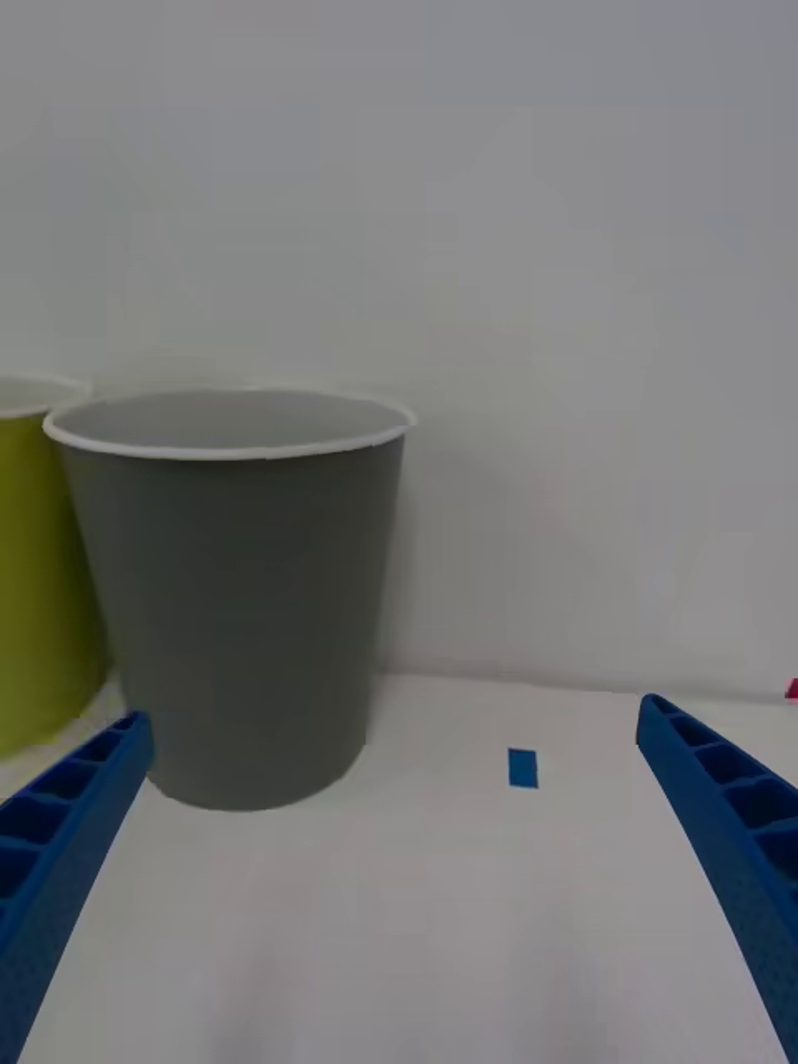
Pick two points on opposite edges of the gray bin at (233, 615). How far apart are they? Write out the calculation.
Actual size ≈ 29.0 cm
Edge pixels: (221, 810), (229, 389)
Size in the image = √((229 - 221)² + (810 - 389)²) = 421 px
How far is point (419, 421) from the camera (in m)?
0.487
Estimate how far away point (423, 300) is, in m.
0.456
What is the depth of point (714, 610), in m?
0.516
